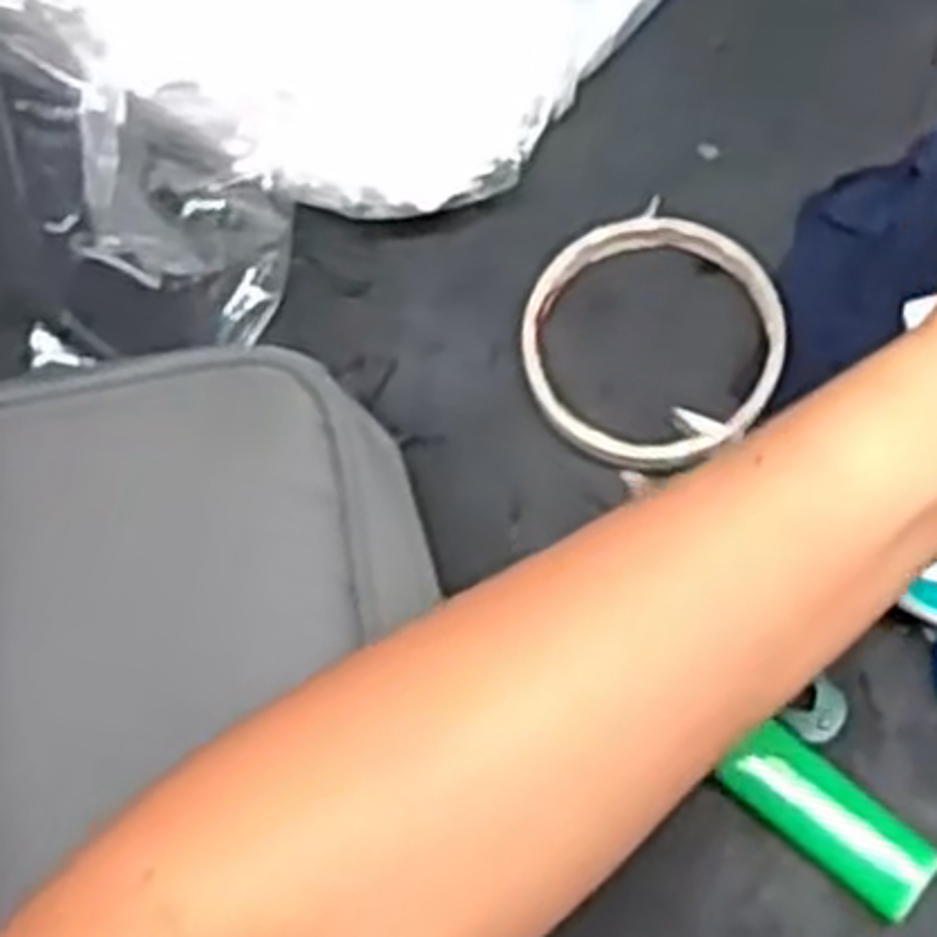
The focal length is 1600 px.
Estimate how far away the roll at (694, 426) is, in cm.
50.8
